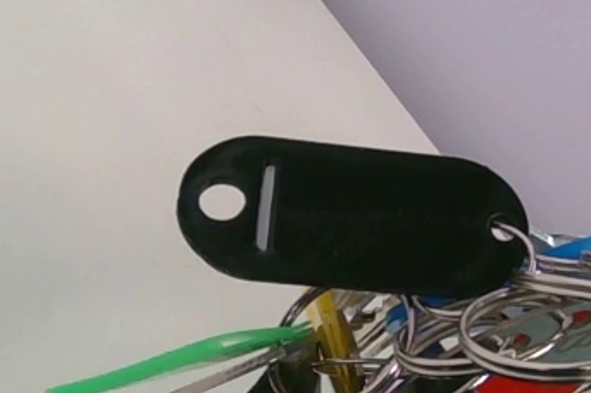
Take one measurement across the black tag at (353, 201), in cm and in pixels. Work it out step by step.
Actual size ≈ 1.9 cm
Opposite edges: (345, 289), (359, 148)
Apparent size = √((359 − 345)² + (289 − 148)²) = 142 px
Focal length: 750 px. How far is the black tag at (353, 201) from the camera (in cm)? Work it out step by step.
Depth = focal length × actual size / apparent size = 750 × 1.9 / 142 = 10.0 cm
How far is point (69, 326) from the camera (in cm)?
34.9
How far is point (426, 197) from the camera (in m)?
0.101
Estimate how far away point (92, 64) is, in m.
0.481
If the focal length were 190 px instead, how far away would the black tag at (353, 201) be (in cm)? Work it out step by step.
Depth = focal length × actual size / apparent size = 190 × 1.9 / 142 = 2.5 cm
